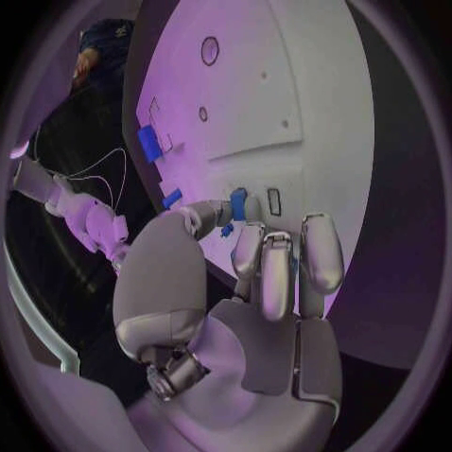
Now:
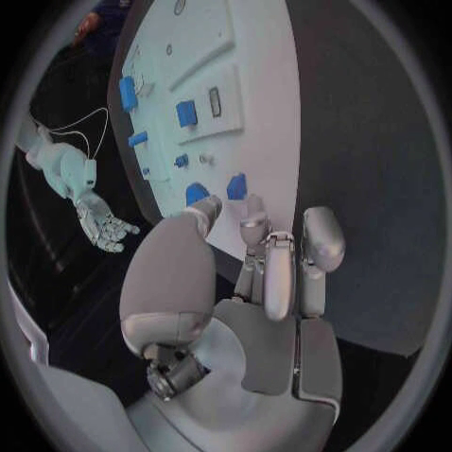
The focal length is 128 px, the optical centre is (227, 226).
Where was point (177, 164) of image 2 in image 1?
[224, 234]
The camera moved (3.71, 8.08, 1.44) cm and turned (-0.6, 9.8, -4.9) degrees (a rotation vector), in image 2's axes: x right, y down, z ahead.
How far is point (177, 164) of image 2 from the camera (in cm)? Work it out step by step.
In image 1: (224, 234)
Lens distortion: too large to triangulate
Depth by eye ≈ 17.4 cm
